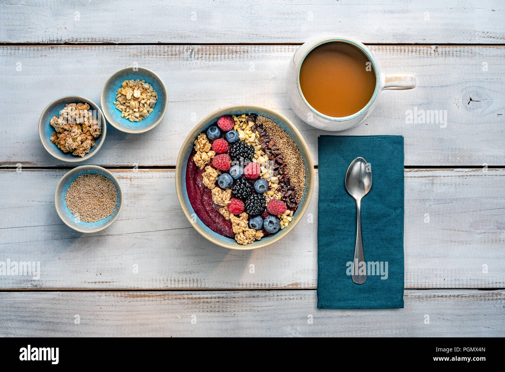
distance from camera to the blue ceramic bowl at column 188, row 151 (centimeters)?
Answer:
53.8 cm
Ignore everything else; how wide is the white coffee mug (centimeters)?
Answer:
9.8 cm
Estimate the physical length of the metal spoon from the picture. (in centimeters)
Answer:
14.5 cm
